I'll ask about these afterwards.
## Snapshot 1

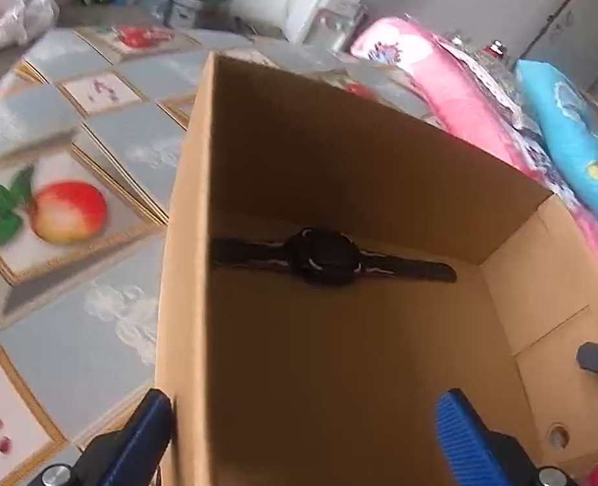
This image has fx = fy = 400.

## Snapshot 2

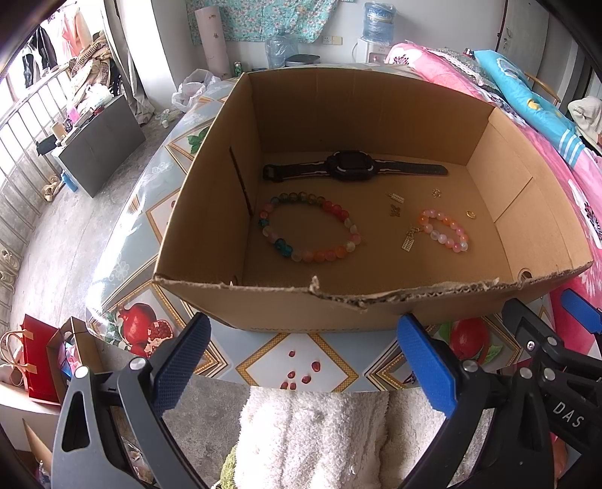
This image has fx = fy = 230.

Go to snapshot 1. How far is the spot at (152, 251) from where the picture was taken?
roughly 247 millimeters

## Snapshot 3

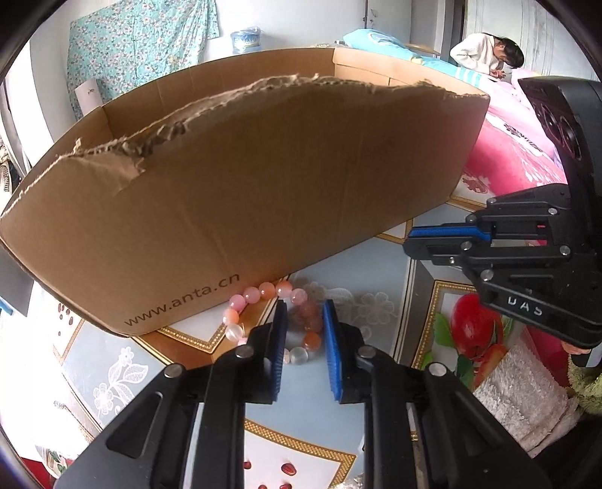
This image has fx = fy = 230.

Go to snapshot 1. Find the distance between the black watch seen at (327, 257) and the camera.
roughly 266 millimeters

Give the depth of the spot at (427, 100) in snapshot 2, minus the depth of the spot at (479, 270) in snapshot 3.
95 millimeters

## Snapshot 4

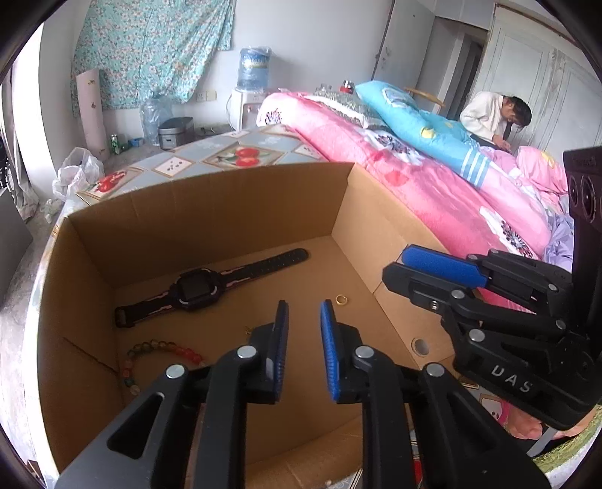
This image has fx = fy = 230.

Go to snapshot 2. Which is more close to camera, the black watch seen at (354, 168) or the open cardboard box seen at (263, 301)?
the open cardboard box

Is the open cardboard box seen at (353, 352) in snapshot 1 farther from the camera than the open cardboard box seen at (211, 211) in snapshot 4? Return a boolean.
true

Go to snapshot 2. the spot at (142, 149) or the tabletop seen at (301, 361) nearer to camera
the tabletop seen at (301, 361)

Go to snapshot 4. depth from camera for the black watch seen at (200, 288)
roughly 213 millimeters

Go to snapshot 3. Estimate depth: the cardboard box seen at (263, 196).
roughly 87 millimeters

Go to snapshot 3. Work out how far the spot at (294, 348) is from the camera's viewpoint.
roughly 115 millimeters

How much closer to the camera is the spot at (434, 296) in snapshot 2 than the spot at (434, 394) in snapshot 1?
172 millimeters

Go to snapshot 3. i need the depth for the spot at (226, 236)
roughly 93 millimeters

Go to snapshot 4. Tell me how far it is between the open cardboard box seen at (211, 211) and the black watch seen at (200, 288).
roughly 77 millimeters

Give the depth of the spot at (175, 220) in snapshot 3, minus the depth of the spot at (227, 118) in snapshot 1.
-154 millimeters

